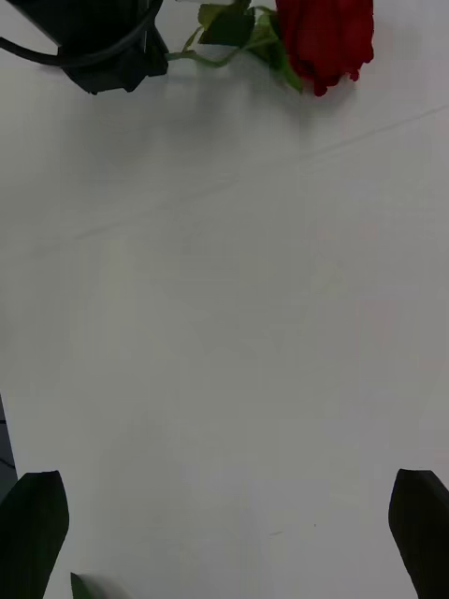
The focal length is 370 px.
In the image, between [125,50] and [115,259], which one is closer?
[125,50]

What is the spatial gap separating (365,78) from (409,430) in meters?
0.273

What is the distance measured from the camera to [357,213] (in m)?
0.284

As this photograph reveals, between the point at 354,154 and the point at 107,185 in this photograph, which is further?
the point at 107,185

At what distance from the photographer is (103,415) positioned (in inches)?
13.02

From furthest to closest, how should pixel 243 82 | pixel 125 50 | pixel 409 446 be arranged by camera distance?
1. pixel 243 82
2. pixel 409 446
3. pixel 125 50

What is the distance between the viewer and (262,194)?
0.302m

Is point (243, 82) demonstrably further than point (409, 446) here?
Yes

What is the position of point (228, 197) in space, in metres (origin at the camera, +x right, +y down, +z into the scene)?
(0.008, -0.087, 0.309)

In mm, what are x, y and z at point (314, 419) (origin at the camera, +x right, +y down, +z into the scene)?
(75, 93, 288)

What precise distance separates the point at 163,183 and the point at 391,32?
8.47 inches

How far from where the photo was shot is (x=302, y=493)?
0.288 metres

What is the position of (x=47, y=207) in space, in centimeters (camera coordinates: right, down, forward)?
(-16.6, -9.0, 35.1)

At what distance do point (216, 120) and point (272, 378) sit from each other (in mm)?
223

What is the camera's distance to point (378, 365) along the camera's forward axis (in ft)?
0.911

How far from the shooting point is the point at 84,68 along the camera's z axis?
0.231 m

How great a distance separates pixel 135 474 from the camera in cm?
32.2

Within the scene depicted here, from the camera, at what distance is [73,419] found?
1.109 feet

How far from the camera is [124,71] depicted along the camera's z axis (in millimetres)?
237

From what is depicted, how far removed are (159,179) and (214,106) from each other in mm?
78

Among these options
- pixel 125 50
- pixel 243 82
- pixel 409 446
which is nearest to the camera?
pixel 125 50

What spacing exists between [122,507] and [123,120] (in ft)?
1.148

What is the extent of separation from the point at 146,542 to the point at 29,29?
500 mm
